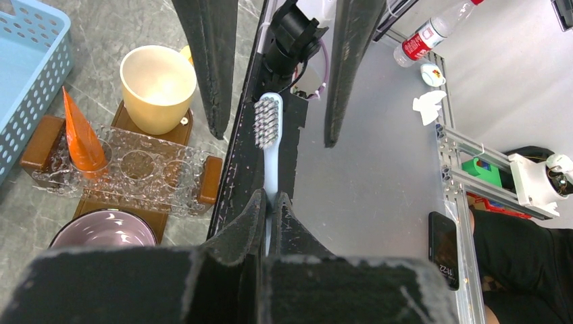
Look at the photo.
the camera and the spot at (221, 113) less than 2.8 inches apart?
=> no
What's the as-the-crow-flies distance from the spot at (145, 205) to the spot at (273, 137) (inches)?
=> The estimated distance from the spot at (273, 137) to the spot at (145, 205) is 11.3 inches.
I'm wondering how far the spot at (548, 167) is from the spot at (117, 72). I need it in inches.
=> The actual distance between the spot at (117, 72) and the spot at (548, 167) is close to 40.4 inches.
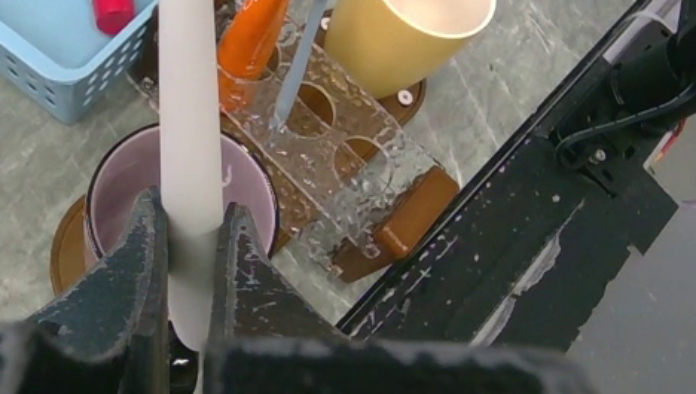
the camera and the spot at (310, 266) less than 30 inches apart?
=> yes
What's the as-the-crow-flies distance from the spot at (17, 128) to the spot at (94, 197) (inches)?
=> The estimated distance from the spot at (94, 197) to the spot at (17, 128) is 5.7 inches.
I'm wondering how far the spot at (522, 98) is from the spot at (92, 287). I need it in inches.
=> The actual distance between the spot at (92, 287) and the spot at (522, 98) is close to 19.8 inches.
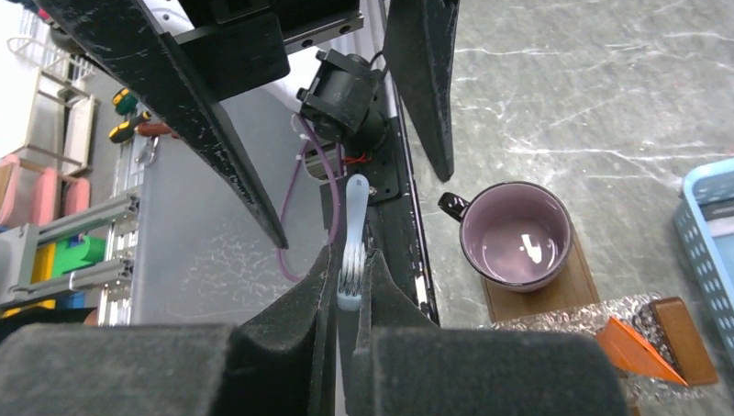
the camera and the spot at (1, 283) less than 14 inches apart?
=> no
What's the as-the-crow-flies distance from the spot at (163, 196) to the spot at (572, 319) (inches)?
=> The estimated distance from the spot at (572, 319) to the spot at (163, 196) is 25.8 inches.
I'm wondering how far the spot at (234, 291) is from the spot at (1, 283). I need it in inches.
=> The actual distance between the spot at (1, 283) and the spot at (234, 291) is close to 21.0 inches.
